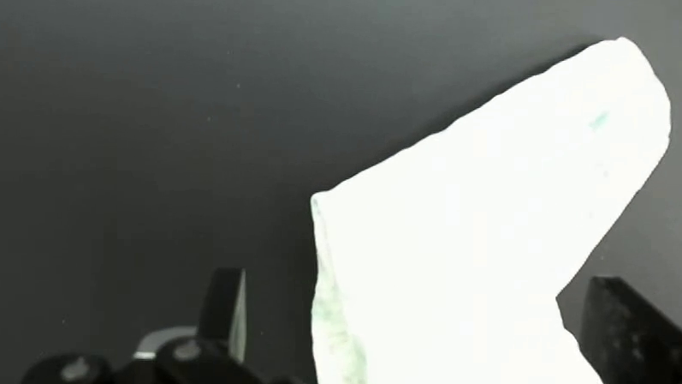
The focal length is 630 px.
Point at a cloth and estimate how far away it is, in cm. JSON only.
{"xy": [460, 230], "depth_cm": 29.3}
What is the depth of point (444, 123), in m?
0.29
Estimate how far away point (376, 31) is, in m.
0.28
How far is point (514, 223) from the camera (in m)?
0.29
